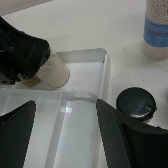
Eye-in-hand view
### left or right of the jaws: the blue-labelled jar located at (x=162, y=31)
right

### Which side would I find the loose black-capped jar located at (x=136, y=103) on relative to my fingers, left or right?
right

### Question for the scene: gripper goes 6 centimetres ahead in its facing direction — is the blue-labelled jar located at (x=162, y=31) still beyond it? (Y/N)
Y

